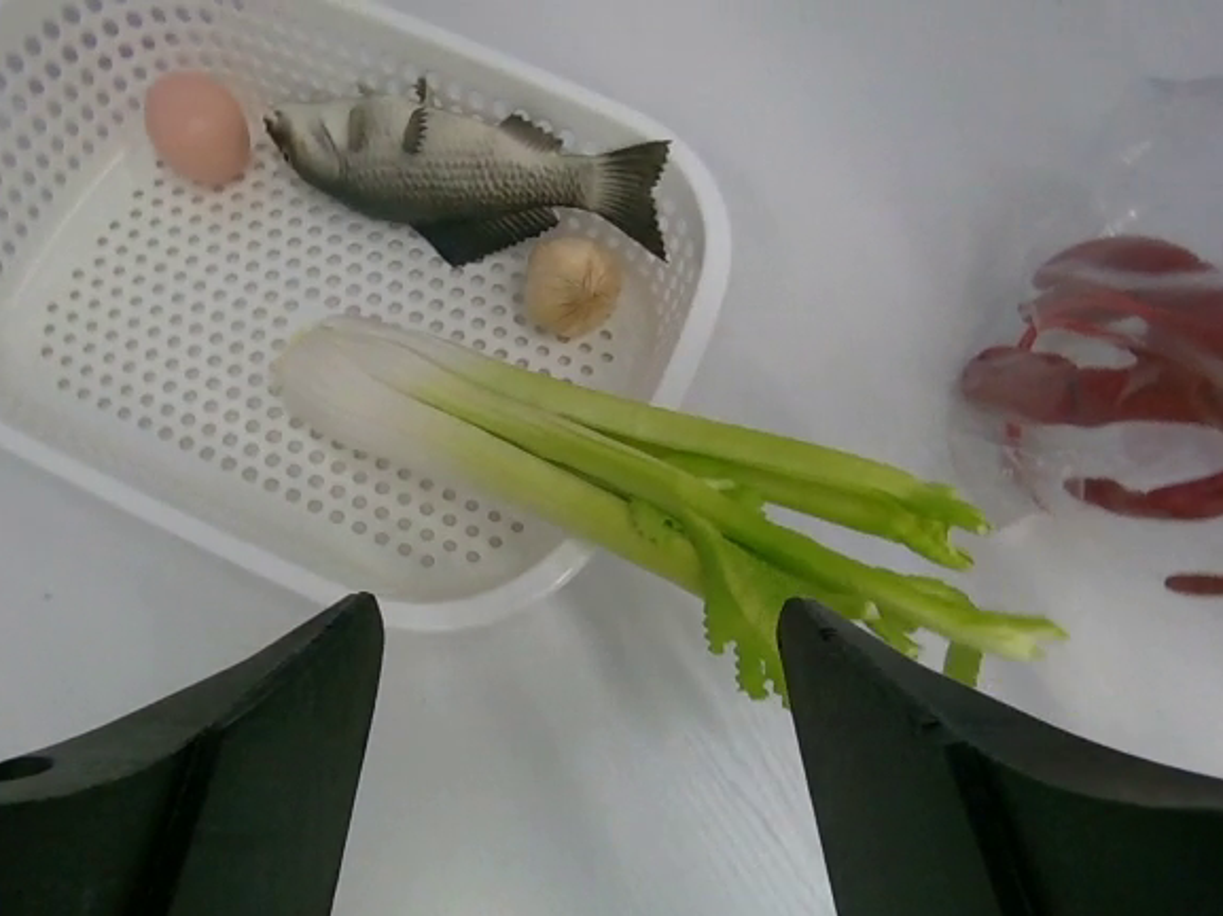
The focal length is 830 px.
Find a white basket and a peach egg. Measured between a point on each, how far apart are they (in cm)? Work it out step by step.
White basket: pixel (174, 520), depth ~ 29.4 cm
Peach egg: pixel (200, 126), depth ~ 40.3 cm
Offset across the image ~ 19.9 cm
Depth offset = 40.3 - 29.4 = 10.9 cm
Straight-line distance = sqrt(offset across the image**2 + depth offset**2) = sqrt(19.9**2 + 10.9**2) = 22.7 cm
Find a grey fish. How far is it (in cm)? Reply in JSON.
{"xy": [458, 172], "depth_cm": 37.4}
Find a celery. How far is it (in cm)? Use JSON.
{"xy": [639, 454], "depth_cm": 27.1}
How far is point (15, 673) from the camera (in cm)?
36.5
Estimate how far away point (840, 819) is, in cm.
11.9
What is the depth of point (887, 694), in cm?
10.0
